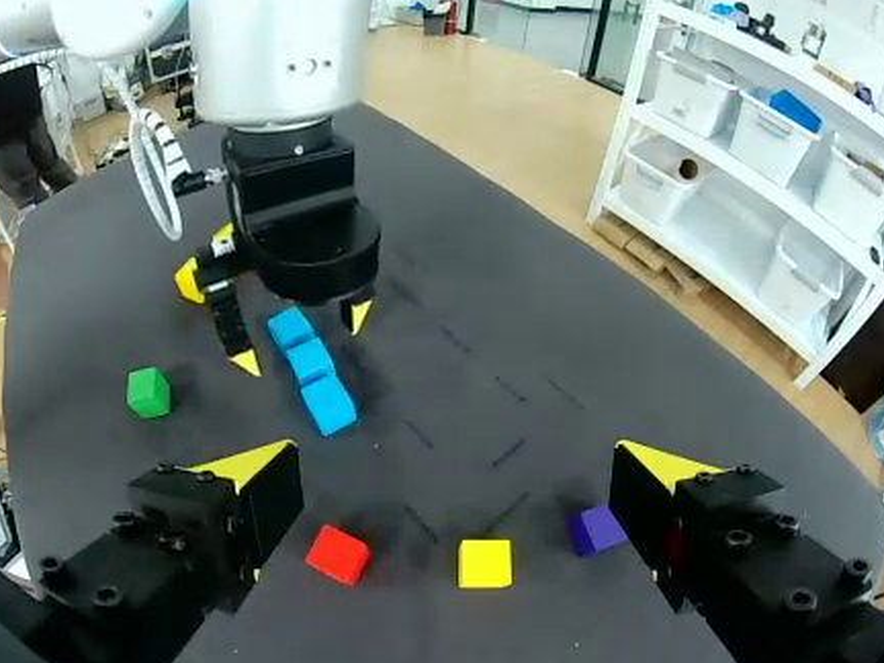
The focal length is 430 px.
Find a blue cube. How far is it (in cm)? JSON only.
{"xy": [328, 402], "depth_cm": 29.9}
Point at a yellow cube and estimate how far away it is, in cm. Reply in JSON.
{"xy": [483, 557], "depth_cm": 23.3}
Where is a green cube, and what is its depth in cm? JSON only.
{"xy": [146, 383], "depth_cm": 27.9}
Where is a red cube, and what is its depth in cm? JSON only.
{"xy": [338, 555], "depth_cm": 22.3}
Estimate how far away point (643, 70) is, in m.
1.256
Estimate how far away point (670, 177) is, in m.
1.367
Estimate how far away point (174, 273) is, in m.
0.403
